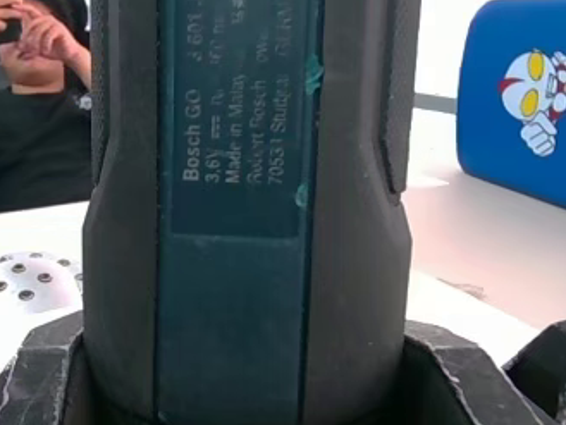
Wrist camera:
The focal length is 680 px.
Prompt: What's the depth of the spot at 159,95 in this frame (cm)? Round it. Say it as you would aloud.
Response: Six centimetres.

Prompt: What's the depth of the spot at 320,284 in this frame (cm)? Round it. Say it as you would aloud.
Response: Seven centimetres.

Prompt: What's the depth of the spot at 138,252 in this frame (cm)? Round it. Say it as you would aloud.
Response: Seven centimetres.

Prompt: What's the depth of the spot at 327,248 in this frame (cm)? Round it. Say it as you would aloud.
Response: Seven centimetres.

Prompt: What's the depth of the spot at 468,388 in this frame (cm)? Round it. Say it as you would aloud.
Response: Seven centimetres.

